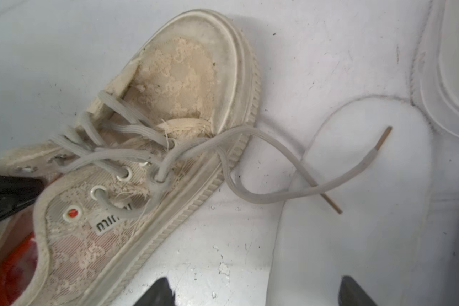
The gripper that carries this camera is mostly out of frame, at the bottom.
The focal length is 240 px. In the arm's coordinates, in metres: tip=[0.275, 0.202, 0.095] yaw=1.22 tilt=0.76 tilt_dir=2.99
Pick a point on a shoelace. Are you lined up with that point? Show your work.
Shoelace: pixel (97, 156)
Going straight down, the gripper lands at: (274, 264)
Gap right in the image ~ -0.094 m
Gap up in the image ~ 0.059 m
Image right, in the arm's axes = (cos(yaw), sin(yaw)) = (cos(1.22), sin(1.22)) = (0.344, 0.939)
Image up, in the arm's axes = (-sin(yaw), cos(yaw)) = (-0.939, 0.344)
Move = gap right * image right + gap up * image up = -0.094 * (0.344, 0.939) + 0.059 * (-0.939, 0.344) = (-0.088, -0.068) m
Goal = tip + move = (0.275, 0.202) + (-0.088, -0.068) = (0.187, 0.134) m
Distance to move = sqrt((-0.088)**2 + (-0.068)**2) = 0.111 m
Lined up (within 0.02 m)? 0.111 >= 0.02, so no
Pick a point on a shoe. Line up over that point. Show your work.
Shoe: pixel (135, 167)
Going straight down, the gripper lands at: (274, 264)
Gap right in the image ~ -0.080 m
Gap up in the image ~ 0.056 m
Image right, in the arm's axes = (cos(yaw), sin(yaw)) = (cos(1.22), sin(1.22)) = (0.344, 0.939)
Image up, in the arm's axes = (-sin(yaw), cos(yaw)) = (-0.939, 0.344)
Move = gap right * image right + gap up * image up = -0.080 * (0.344, 0.939) + 0.056 * (-0.939, 0.344) = (-0.080, -0.056) m
Goal = tip + move = (0.275, 0.202) + (-0.080, -0.056) = (0.195, 0.146) m
Distance to move = sqrt((-0.080)**2 + (-0.056)**2) = 0.098 m
Lined up before the move (within 0.02 m)? 0.098 >= 0.02, so no
